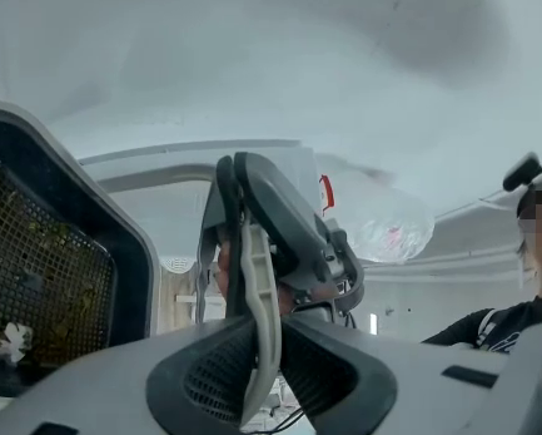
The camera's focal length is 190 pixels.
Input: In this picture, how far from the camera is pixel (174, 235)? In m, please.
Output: 0.379 m
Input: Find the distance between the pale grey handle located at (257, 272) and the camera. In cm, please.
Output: 10.7 cm
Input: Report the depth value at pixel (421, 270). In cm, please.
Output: 189.9 cm
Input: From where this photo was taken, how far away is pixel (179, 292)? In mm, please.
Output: 1393 mm
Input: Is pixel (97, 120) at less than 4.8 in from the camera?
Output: no
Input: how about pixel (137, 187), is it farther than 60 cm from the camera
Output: no
